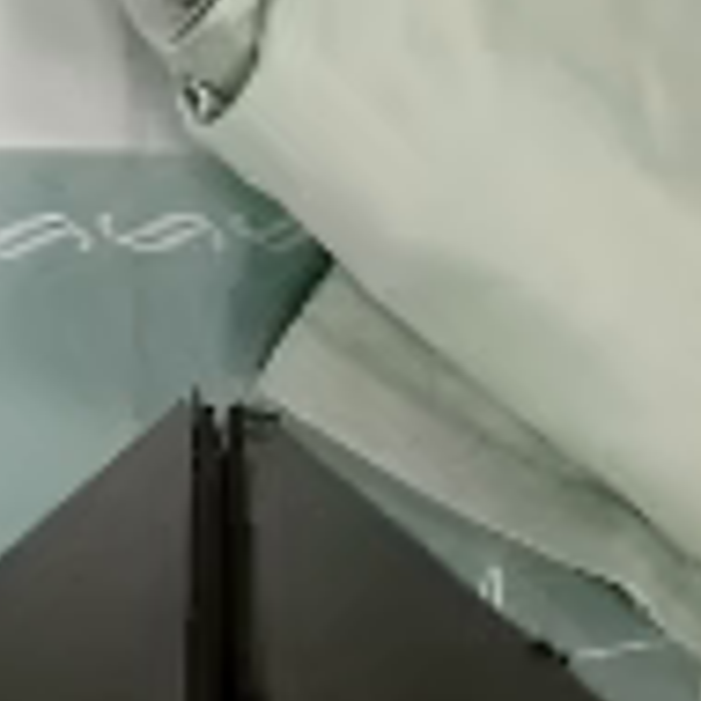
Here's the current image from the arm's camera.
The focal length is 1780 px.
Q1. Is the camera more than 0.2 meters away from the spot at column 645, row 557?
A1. Yes

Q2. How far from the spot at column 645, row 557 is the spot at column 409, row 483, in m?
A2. Roughly 0.081 meters

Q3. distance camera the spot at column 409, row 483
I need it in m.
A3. Roughly 0.442 meters

